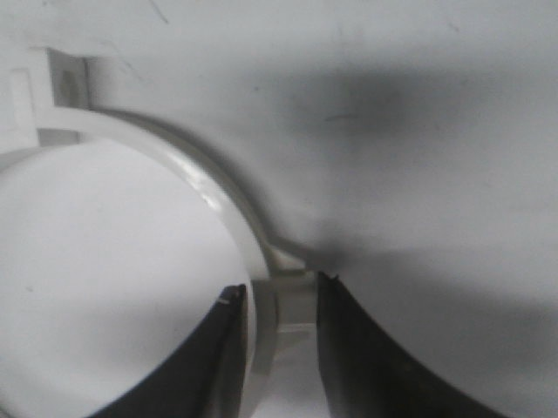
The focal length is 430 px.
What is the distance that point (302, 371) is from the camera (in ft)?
0.482

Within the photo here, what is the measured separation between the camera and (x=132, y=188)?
140mm

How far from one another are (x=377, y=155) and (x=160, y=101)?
0.070 meters

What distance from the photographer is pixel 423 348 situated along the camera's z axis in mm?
144

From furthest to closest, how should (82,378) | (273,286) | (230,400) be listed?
(82,378) → (273,286) → (230,400)

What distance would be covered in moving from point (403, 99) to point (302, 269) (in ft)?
0.200

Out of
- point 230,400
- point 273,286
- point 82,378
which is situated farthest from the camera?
point 82,378

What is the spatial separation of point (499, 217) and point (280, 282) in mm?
73

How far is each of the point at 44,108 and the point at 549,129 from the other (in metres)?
0.150

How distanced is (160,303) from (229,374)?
67mm

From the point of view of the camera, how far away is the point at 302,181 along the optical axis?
0.138 meters

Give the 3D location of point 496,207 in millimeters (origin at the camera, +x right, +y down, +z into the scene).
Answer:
(70, 3, 137)

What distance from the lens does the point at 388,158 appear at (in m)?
0.136

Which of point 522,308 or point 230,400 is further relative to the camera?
point 522,308

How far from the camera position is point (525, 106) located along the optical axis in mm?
132

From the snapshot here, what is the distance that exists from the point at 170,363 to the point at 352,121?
0.089 metres

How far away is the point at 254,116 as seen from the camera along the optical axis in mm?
135

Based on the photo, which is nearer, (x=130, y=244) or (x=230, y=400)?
(x=230, y=400)

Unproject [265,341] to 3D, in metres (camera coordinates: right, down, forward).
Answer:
(-0.003, 0.042, 0.127)

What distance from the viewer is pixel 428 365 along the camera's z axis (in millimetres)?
145

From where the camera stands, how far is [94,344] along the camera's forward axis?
0.485 feet

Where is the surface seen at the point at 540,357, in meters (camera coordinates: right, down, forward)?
(0.088, 0.053, 0.143)

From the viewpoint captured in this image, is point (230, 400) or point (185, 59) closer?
point (230, 400)
